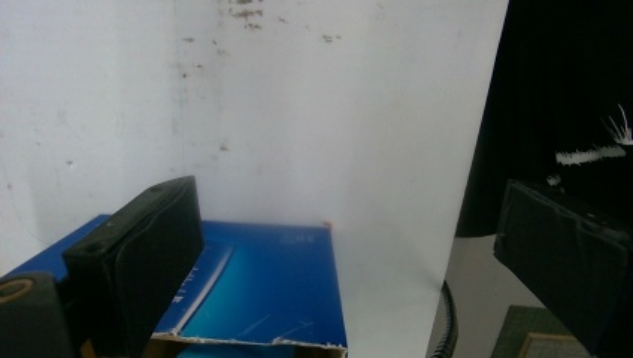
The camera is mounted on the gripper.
Query: What distance is the spot at pixel [196, 132] from the camera at, in cm? Answer in JSON.
Result: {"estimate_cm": 31.9}
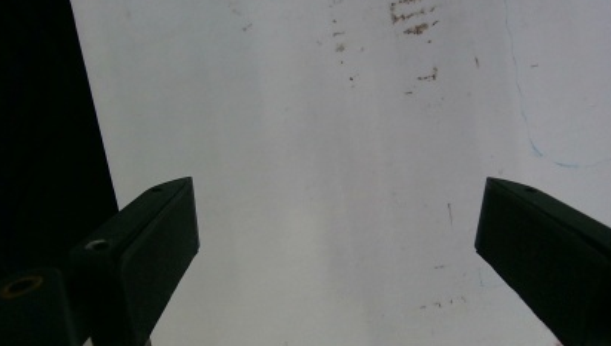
Query: What distance is the spot at pixel [220, 235] from the camera at, in cm? Answer in JSON.
Result: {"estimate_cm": 23.7}
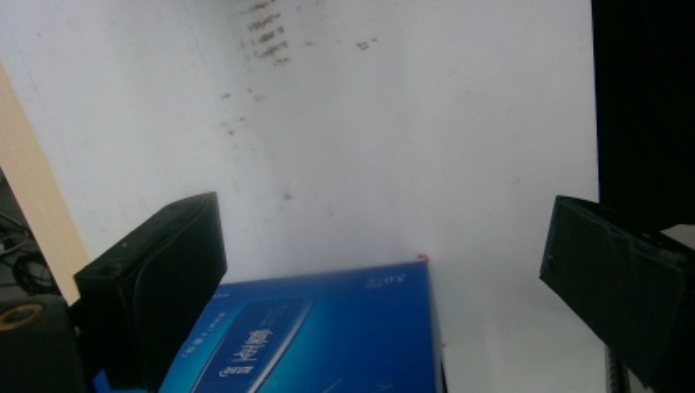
Query: What distance is the spot at pixel [658, 370] from the camera at, in cm? Answer in JSON.
Result: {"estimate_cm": 6.4}
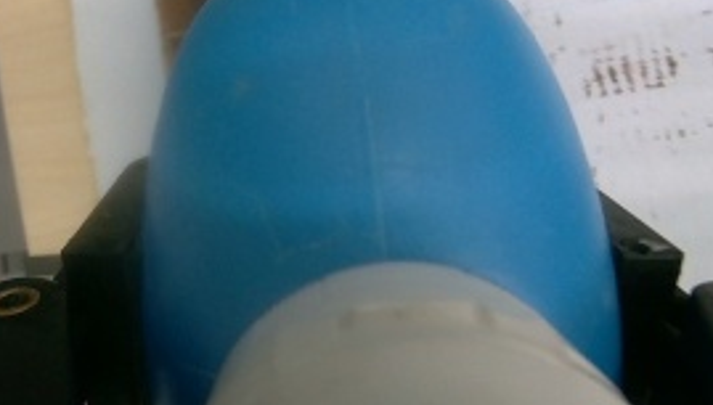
Query: What distance is the spot at pixel [393, 271] from the camera at, in cm? Answer in JSON.
Result: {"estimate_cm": 6.8}
